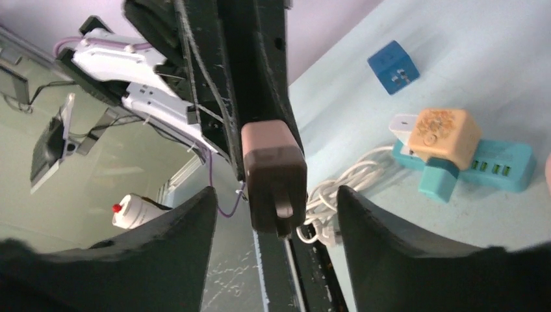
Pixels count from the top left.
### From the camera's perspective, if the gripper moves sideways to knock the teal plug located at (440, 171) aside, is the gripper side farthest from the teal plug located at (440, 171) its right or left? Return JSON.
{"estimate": "left"}

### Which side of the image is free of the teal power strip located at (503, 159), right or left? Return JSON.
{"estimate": "left"}

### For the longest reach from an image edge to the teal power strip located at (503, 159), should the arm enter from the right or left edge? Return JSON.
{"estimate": "left"}

